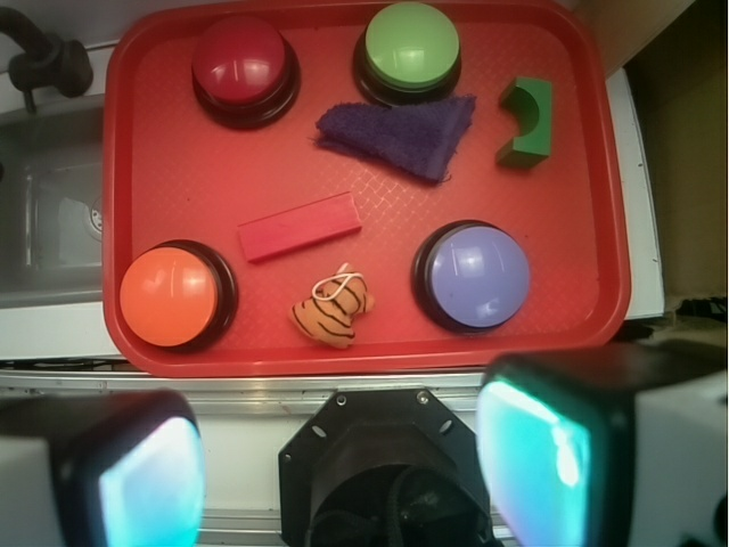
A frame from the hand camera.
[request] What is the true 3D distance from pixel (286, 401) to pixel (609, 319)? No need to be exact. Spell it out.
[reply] two hundred fifty-eight millimetres
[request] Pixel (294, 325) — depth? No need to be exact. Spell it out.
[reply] two hundred ninety-one millimetres
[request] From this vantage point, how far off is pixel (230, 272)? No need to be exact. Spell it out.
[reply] two hundred eighty-five millimetres
